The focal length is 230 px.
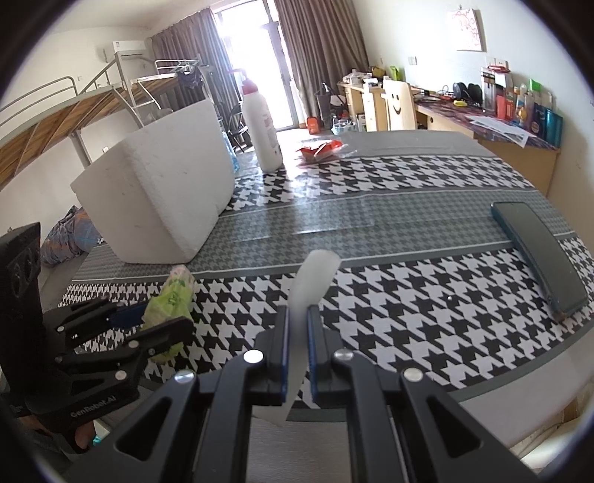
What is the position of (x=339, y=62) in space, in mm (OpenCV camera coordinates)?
(650, -2910, 2526)

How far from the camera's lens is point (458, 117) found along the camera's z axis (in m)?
0.528

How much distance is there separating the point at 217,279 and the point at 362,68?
383.8 cm

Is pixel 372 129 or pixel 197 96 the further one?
pixel 197 96

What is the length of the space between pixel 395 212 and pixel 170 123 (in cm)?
27.0

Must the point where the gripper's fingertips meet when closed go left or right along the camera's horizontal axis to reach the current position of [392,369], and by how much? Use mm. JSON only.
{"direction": "right", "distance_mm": 60}

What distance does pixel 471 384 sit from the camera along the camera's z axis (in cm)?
9.6

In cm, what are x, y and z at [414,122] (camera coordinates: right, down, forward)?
(51.9, -58.0, 78.8)

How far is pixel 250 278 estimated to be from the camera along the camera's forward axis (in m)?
0.210

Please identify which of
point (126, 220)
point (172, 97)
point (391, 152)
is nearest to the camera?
point (126, 220)

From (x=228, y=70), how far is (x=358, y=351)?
3.990 m

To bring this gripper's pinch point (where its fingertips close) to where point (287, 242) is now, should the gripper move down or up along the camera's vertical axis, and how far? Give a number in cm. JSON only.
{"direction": "up", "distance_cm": 4.7}

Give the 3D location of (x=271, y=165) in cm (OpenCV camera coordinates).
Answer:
(-4.4, -15.2, 37.3)

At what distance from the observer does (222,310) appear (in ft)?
0.624

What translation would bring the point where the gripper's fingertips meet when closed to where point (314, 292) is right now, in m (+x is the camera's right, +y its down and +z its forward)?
(0.009, -0.014, -0.002)

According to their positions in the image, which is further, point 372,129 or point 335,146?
point 372,129

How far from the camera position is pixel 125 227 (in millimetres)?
219

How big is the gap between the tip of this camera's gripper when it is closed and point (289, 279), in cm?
7.2

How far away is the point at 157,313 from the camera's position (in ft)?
0.436

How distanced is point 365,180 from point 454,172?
0.495 ft

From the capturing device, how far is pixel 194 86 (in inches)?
82.67

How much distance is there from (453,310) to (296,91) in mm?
3928

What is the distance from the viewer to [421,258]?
0.180 m

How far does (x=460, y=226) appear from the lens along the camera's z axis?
19.5 cm

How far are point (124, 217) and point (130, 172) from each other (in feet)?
0.236

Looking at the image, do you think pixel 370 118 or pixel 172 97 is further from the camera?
pixel 172 97

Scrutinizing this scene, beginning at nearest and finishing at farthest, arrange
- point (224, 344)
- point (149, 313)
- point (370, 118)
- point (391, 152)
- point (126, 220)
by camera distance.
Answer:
point (149, 313) → point (224, 344) → point (126, 220) → point (391, 152) → point (370, 118)
